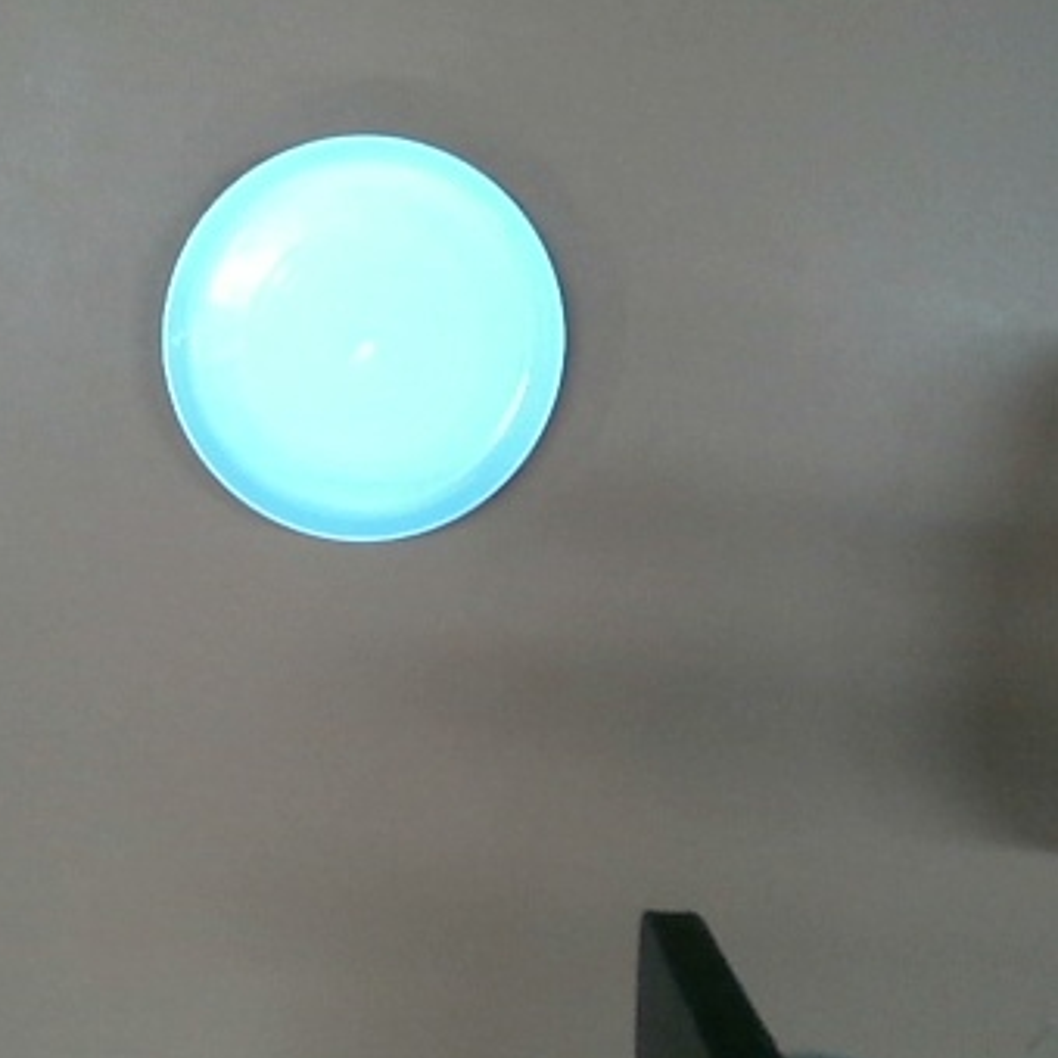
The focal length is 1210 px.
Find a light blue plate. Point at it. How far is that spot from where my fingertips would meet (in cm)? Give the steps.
Where the fingertips would meet: at (282, 979), depth ≈ 16.4 cm
Light blue plate: at (365, 300), depth ≈ 56.6 cm
Forward = object depth − fingertip depth = 56.6 − 16.4 = 40.2 cm
Right of the fingertips ≈ 1.4 cm
Down from the fingertips ≈ -16.7 cm
Distance = √(forward² + right² + down²) = √(40.2² + 1.4² + (-16.7)²) = 43.6 cm
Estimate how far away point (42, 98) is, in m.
0.560
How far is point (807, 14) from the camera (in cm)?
55.2
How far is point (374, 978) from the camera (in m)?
0.623
